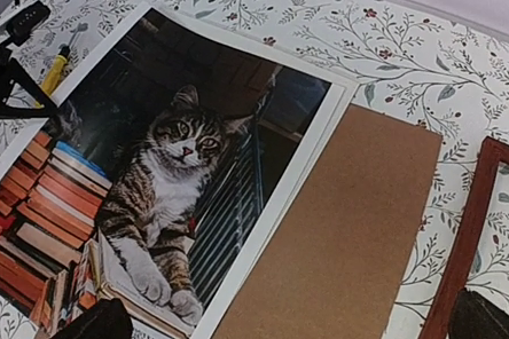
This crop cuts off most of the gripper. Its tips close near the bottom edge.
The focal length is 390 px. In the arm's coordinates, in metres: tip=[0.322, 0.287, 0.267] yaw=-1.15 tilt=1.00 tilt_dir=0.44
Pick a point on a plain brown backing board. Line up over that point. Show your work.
Plain brown backing board: at (297, 337)
Spot straight below the gripper: (298, 337)
Error right in the image: about -0.001 m
Error up in the image: about 0.000 m
Image right, in the arm's axes = (cos(yaw), sin(yaw)) = (cos(-1.15), sin(-1.15)) = (0.408, -0.913)
Image up, in the arm's axes = (-sin(yaw), cos(yaw)) = (0.913, 0.408)
Move = error right * image right + error up * image up = -0.001 * (0.408, -0.913) + 0.000 * (0.913, 0.408) = (0.000, 0.001) m
New position = tip + move = (0.322, 0.287) + (0.000, 0.001) = (0.322, 0.288) m
Distance to move = sqrt(0.000^2 + 0.001^2) = 0.001 m
Lined up before moving (within 0.02 m)? 0.001 < 0.02, so yes
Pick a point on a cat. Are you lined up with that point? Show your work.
Cat: at (145, 214)
Spot straight below the gripper: (298, 337)
Error right in the image: about -0.151 m
Error up in the image: about 0.118 m
Image right, in the arm's axes = (cos(yaw), sin(yaw)) = (cos(-1.15), sin(-1.15)) = (0.408, -0.913)
Image up, in the arm's axes = (-sin(yaw), cos(yaw)) = (0.913, 0.408)
Move = error right * image right + error up * image up = -0.151 * (0.408, -0.913) + 0.118 * (0.913, 0.408) = (0.046, 0.186) m
New position = tip + move = (0.322, 0.287) + (0.046, 0.186) = (0.368, 0.473) m
Distance to move = sqrt(0.046^2 + 0.186^2) = 0.192 m
Lined up (within 0.02 m)? 0.192 >= 0.02, so no
